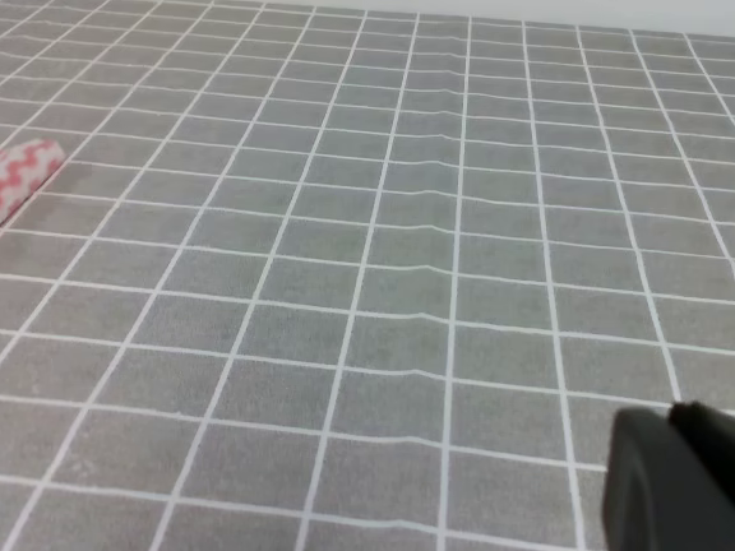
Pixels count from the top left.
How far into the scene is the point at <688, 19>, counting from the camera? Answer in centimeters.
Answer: around 73.0 cm
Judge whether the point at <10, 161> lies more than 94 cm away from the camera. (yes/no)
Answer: no
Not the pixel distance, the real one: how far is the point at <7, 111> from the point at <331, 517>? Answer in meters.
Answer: around 0.395 m
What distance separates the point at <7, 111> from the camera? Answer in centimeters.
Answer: around 52.7 cm
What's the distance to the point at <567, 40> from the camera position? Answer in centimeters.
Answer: around 70.1 cm
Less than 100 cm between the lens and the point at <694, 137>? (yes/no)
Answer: yes
